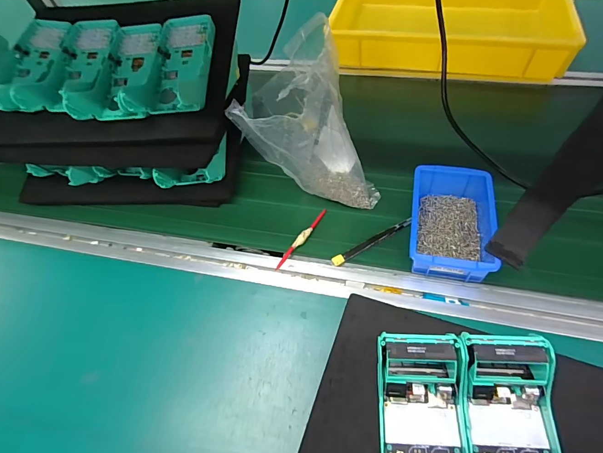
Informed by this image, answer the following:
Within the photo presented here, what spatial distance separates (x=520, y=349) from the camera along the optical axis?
29.3 centimetres

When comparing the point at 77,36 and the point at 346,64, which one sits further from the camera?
the point at 346,64

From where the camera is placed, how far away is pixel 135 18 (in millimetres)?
510

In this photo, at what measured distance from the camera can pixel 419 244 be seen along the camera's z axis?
1.401 ft

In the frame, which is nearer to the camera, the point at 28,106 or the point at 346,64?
the point at 28,106

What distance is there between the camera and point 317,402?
36.0cm

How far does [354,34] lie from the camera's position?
0.589 metres

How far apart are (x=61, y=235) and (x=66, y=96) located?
0.720 feet

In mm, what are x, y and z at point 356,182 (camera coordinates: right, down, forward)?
(83, -67, 494)

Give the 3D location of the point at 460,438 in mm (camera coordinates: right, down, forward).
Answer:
(145, 190, 312)

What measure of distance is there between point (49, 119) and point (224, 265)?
0.328m

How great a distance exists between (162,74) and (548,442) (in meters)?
0.603

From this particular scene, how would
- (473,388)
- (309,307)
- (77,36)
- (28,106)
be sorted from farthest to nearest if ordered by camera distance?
1. (77,36)
2. (28,106)
3. (309,307)
4. (473,388)

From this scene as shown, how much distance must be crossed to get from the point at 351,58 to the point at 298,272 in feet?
1.418

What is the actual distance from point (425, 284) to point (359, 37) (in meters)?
0.456

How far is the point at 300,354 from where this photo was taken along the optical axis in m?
0.396

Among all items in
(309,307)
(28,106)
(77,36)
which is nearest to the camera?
(309,307)

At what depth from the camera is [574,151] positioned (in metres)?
0.160

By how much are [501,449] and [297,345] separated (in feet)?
0.707

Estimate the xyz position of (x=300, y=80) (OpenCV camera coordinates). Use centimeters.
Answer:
(0.0, -15.2, 34.2)

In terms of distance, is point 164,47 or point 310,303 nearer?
point 310,303

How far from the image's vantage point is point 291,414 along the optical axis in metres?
0.366

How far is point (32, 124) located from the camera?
50.0 centimetres
